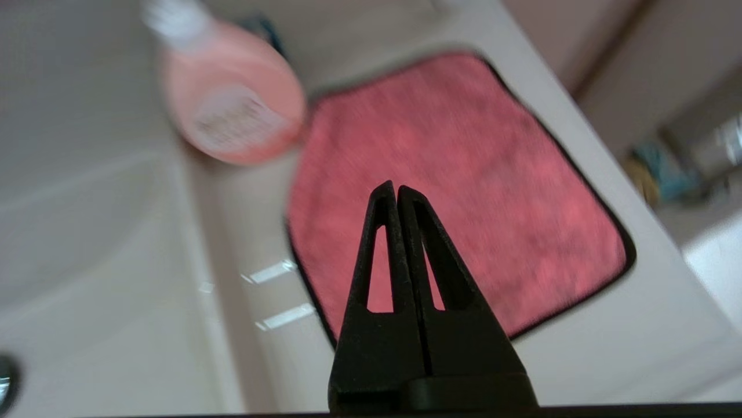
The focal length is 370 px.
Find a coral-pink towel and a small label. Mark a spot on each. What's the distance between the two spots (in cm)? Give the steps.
Coral-pink towel: at (429, 129), depth ≈ 37.1 cm
Small label: at (235, 122), depth ≈ 29.9 cm
Gap across the image ≈ 16.6 cm
Depth gap = 37.1 - 29.9 = 7.2 cm
Distance = √(gap across the image² + depth gap²) = √(16.6² + 7.2²) = 18.1 cm
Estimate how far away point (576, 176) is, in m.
0.345
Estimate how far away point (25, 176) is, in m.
0.330
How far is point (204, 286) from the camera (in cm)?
29.8
